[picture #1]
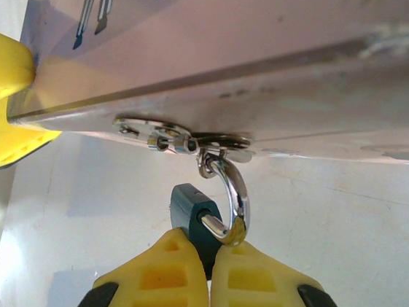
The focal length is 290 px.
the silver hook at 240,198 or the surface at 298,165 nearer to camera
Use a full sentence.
Looking at the silver hook at 240,198 and the surface at 298,165, the camera sits closer to the silver hook at 240,198.
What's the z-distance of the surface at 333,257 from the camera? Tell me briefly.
The depth of the surface at 333,257 is 10.1 cm.
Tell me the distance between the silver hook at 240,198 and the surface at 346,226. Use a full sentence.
A string stretched from the silver hook at 240,198 to the surface at 346,226 would measure 4.7 cm.
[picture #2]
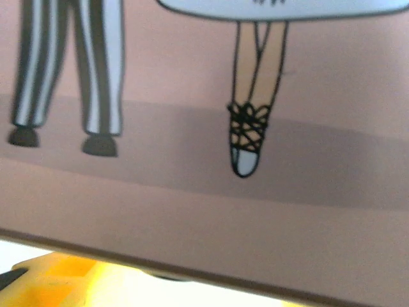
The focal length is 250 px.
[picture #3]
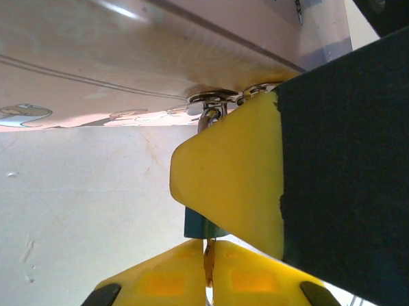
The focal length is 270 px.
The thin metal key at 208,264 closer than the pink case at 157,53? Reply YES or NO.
NO
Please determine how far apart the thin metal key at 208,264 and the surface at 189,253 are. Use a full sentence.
The Euclidean distance from the thin metal key at 208,264 to the surface at 189,253 measures 0.7 cm.
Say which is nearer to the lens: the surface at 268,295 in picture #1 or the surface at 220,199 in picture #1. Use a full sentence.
Looking at the surface at 268,295 in picture #1 and the surface at 220,199 in picture #1, what sits nearer the lens is the surface at 268,295 in picture #1.
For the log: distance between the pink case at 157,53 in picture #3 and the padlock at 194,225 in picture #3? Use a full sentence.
Measured in 3D, the distance from the pink case at 157,53 in picture #3 to the padlock at 194,225 in picture #3 is 5.2 cm.
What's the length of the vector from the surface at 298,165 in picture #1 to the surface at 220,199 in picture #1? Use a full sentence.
distance from the surface at 298,165 in picture #1 to the surface at 220,199 in picture #1 is roughly 4.5 cm
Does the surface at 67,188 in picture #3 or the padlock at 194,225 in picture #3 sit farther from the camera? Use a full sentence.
Between the padlock at 194,225 in picture #3 and the surface at 67,188 in picture #3, the one that lies farther from the camera is the surface at 67,188 in picture #3.
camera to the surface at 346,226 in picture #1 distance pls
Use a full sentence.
The z-distance from the camera to the surface at 346,226 in picture #1 is 10.0 cm.
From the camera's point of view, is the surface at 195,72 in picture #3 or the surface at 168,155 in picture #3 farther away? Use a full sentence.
Between the surface at 168,155 in picture #3 and the surface at 195,72 in picture #3, the greater distance from the camera belongs to the surface at 168,155 in picture #3.
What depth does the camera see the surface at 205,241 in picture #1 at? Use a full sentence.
Along the camera's viewing axis, the surface at 205,241 in picture #1 is 8.5 cm out.
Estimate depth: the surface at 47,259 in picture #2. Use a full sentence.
The camera is separated from the surface at 47,259 in picture #2 by 6.9 cm.
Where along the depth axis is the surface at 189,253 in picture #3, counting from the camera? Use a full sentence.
The estimated depth of the surface at 189,253 in picture #3 from the camera is 8.0 cm.
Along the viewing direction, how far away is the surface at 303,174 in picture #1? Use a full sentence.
From the lens, the surface at 303,174 in picture #1 is about 11.4 cm away.
